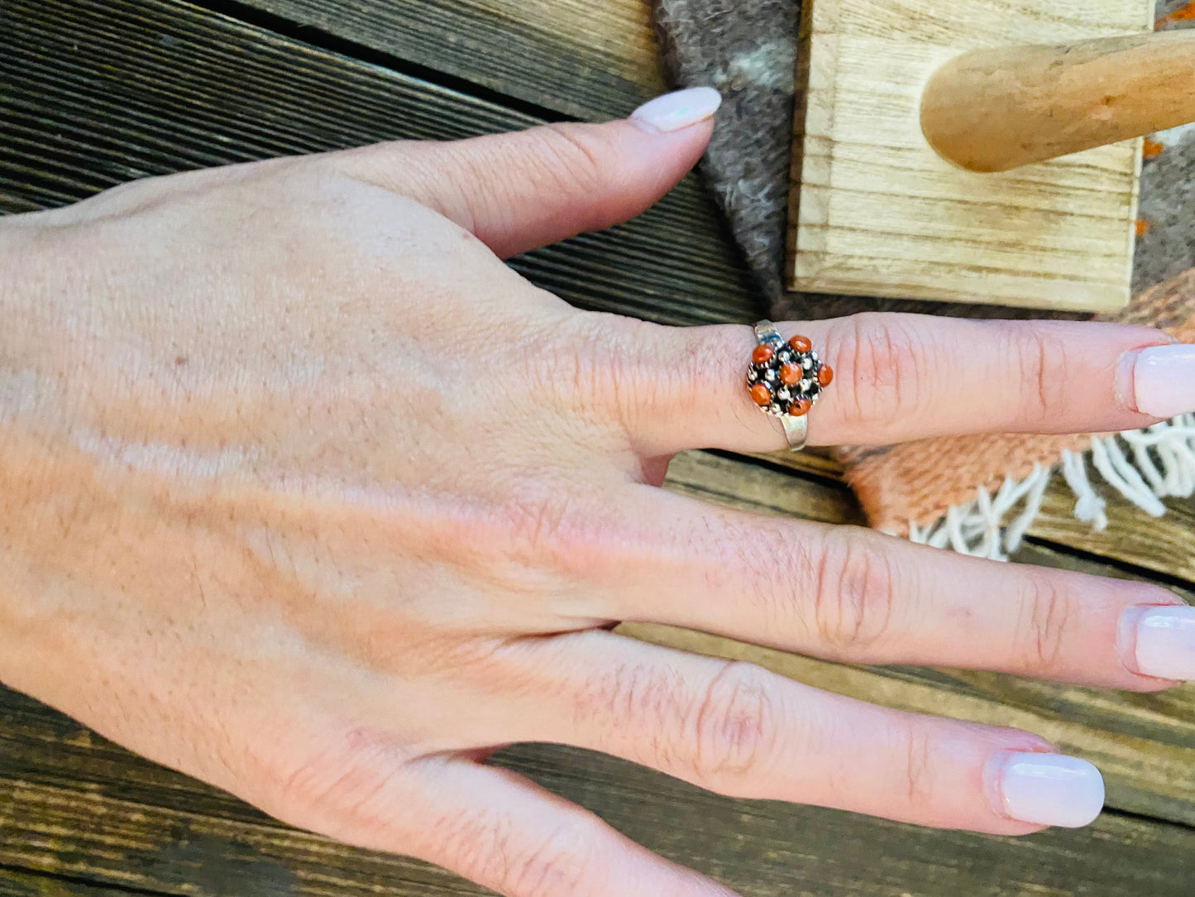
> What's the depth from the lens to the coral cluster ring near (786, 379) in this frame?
0.150 metres
